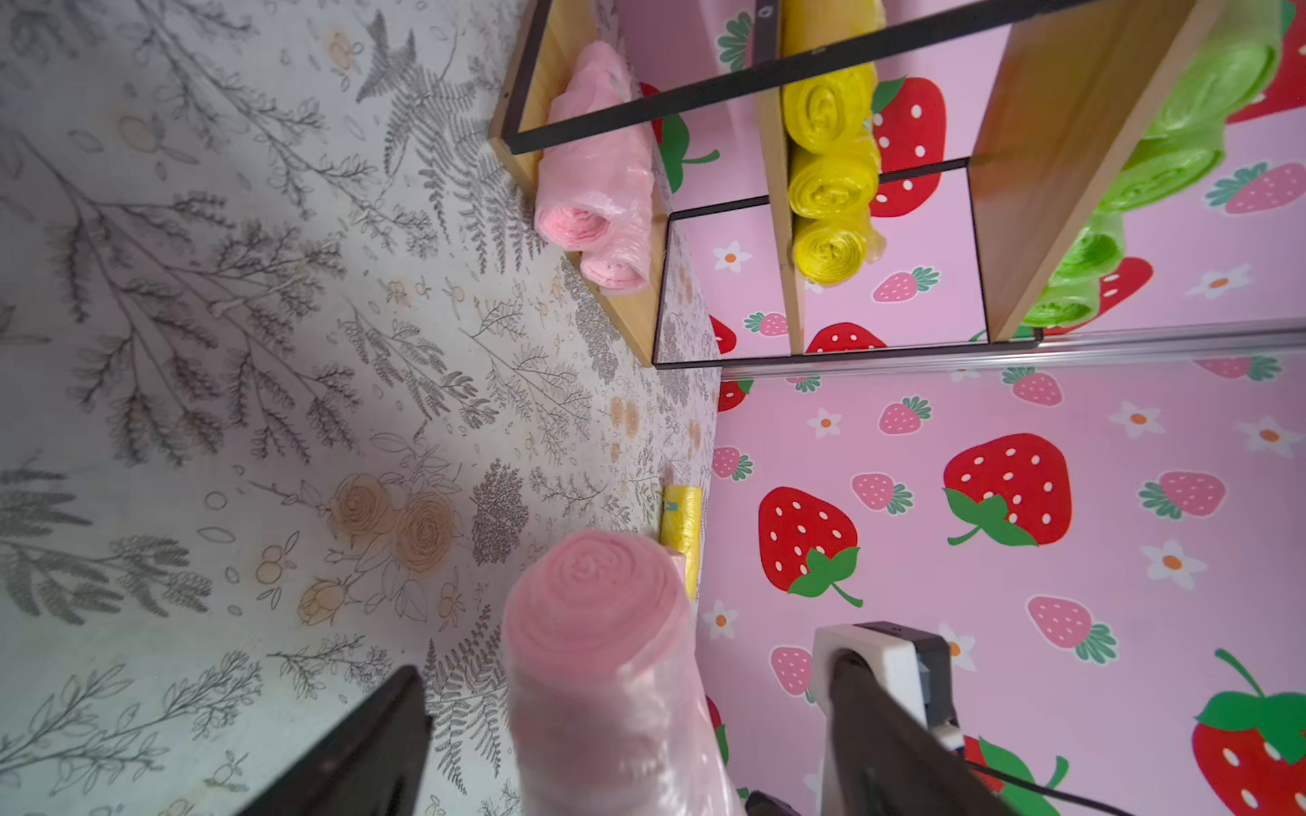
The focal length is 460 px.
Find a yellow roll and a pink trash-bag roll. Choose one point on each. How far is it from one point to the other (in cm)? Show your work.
Yellow roll: at (832, 179), depth ≈ 27.8 cm
Pink trash-bag roll: at (596, 174), depth ≈ 30.1 cm
Offset across the image ≈ 14.7 cm
Depth offset = 30.1 - 27.8 = 2.3 cm
Total distance = sqrt(offset across the image^2 + depth offset^2) = sqrt(14.7^2 + 2.3^2) = 14.9 cm
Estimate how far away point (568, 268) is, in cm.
37.1
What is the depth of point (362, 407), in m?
0.206
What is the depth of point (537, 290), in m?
0.331
